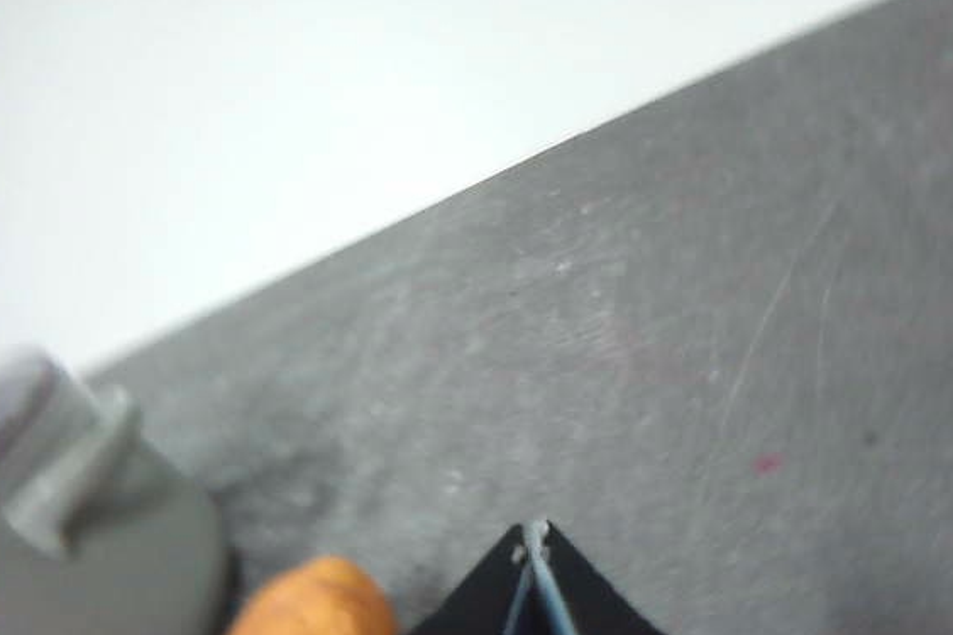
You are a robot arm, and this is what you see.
For alignment with the potato at x=308, y=627, how should the TCP move sideways and vertically in the tool frame? Answer in a sentence.
Shift it 7.7 cm left and 9.7 cm down.

For alignment with the pot at x=80, y=569, how should the TCP move sideways and vertically in the tool frame? Answer in a sentence.
Shift it 17.7 cm left and 10.0 cm down.

How far is the potato at x=308, y=627 beyond where the jaws currently end, along the gripper axis? Tell me briefly.
About 10.2 cm along the axis.

How far does the hand have to reach forward to get level with the pot at x=80, y=569? Tell me briefly.
14.1 cm from the fingertips.

